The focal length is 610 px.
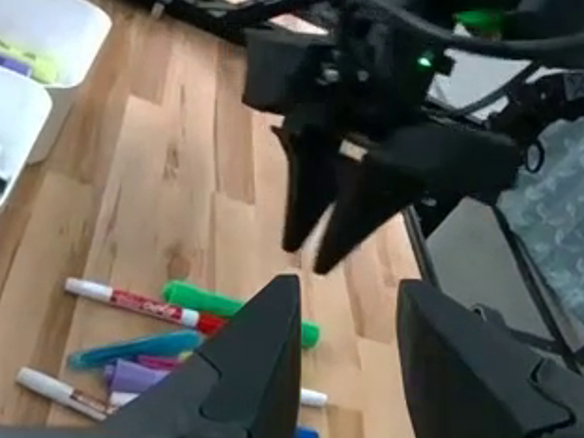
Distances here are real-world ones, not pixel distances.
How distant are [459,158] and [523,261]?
2582mm

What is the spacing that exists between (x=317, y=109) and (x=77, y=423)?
0.221 metres

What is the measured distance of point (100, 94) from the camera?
56.0cm

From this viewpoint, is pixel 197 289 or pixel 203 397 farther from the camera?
pixel 197 289

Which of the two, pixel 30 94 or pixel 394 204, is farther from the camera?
pixel 30 94

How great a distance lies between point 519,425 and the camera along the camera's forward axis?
63 millimetres

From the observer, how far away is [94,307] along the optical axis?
0.398m

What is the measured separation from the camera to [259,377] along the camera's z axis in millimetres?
68

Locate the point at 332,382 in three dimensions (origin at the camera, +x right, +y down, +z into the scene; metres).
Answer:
(0.030, 0.121, 0.451)

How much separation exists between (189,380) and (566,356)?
254.8 cm

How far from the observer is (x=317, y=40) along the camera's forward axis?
0.302 meters

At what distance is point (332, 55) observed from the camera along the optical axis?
0.303 m

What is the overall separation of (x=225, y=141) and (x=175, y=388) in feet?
1.820

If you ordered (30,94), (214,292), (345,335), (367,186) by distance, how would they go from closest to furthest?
(367,186) < (30,94) < (214,292) < (345,335)

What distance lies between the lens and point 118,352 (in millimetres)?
377

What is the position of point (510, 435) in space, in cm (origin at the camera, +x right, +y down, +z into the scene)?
(2.3, 2.3, 6.5)

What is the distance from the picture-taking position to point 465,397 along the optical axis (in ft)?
0.251

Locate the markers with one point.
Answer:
(175, 347)
